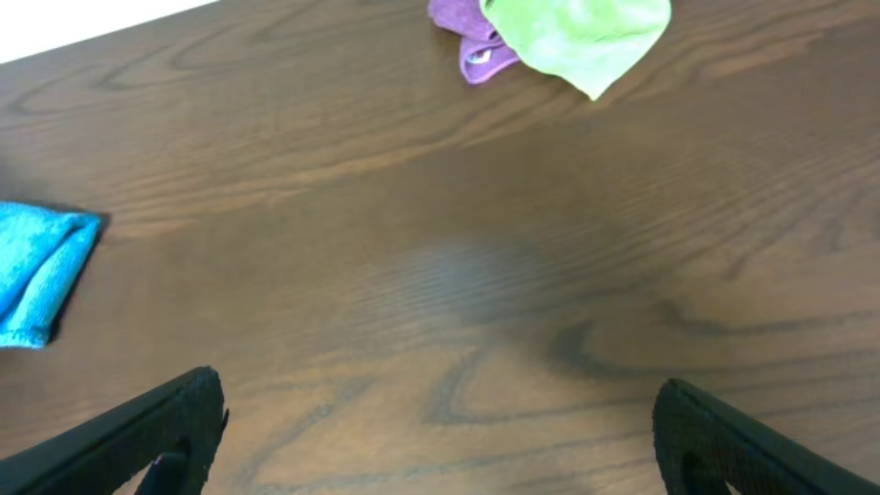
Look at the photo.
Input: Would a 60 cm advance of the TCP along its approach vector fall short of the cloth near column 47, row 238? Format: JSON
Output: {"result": false}
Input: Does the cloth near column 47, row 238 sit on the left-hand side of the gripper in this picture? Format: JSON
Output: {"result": true}
